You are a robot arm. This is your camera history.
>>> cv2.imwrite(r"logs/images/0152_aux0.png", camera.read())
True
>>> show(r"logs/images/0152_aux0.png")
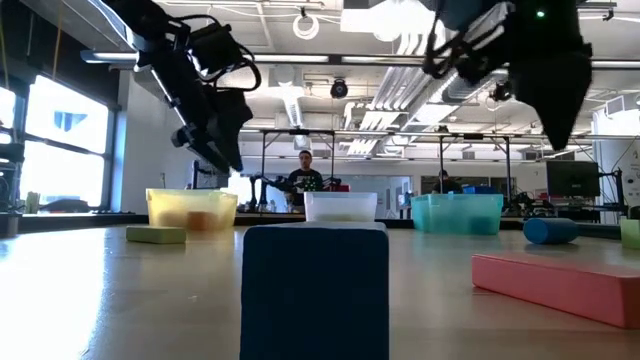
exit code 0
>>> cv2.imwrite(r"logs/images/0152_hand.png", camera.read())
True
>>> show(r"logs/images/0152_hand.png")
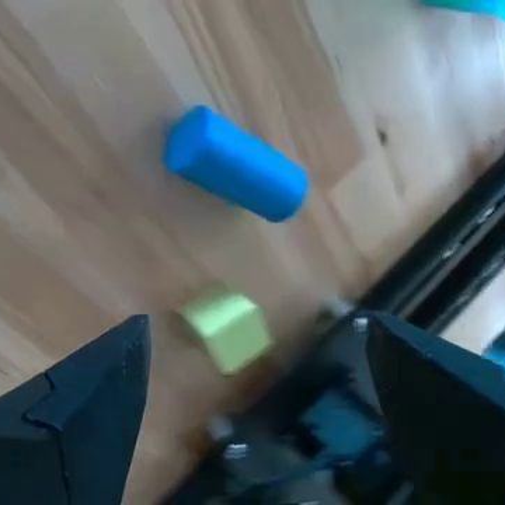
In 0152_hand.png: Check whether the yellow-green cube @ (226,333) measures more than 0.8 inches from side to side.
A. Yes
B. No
A.
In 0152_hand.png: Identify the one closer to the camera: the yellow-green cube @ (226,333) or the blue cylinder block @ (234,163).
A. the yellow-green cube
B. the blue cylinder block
B.
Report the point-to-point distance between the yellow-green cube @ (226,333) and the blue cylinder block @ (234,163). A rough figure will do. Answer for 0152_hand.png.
3 inches
